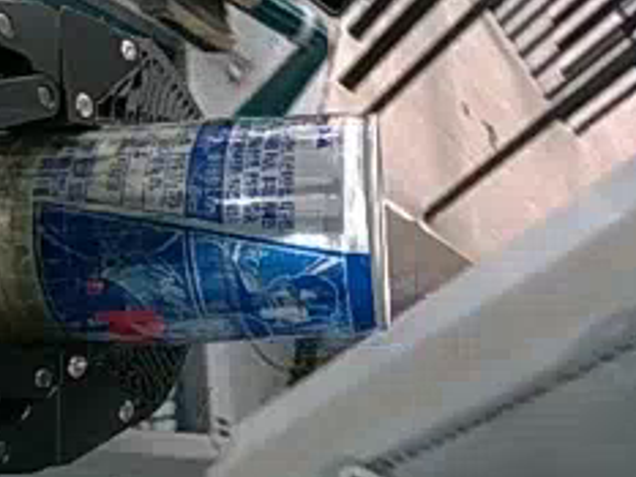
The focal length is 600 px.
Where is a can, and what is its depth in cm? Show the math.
Location: (178, 233)
Endpoints: (137, 127), (145, 343)
Size in the image = √((145 - 137)² + (343 - 127)²) = 216 px
True size ≈ 4.8 cm
Distance = focal length × true size / size in the image = 600 × 4.8 / 216 = 13.3 cm
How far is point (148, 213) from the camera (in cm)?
12.3
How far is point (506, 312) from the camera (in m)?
0.365
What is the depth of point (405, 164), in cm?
150.2
